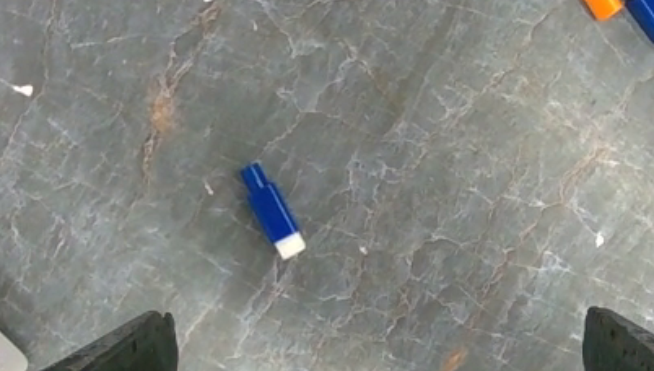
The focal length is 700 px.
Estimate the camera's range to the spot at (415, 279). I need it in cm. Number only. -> 30.9
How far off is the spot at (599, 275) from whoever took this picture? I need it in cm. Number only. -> 30.8
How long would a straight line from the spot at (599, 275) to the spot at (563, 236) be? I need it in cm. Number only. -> 2.5
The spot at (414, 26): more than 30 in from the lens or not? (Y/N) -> N
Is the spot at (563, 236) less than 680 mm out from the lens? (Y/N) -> Y
